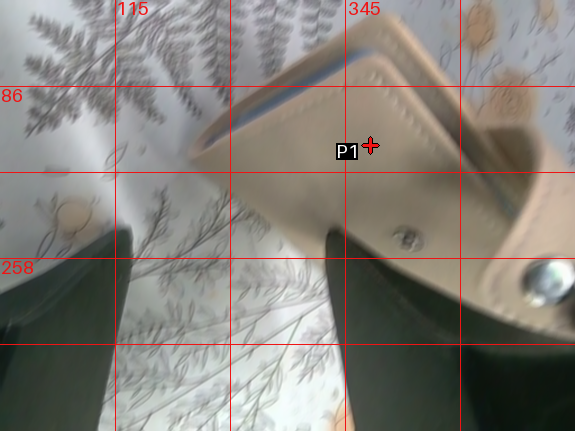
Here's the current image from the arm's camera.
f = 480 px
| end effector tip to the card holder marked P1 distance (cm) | 5.5 |
